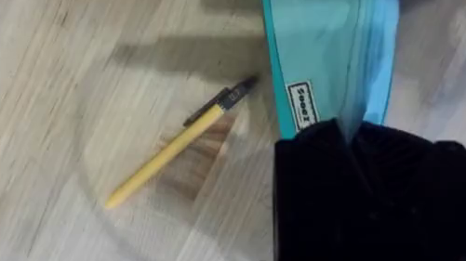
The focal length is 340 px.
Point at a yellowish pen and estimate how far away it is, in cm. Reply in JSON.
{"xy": [207, 115], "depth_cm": 25.4}
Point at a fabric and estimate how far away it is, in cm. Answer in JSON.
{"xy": [311, 7], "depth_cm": 23.1}
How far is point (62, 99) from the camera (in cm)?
25.2
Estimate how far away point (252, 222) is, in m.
0.269
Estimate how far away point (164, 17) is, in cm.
25.7
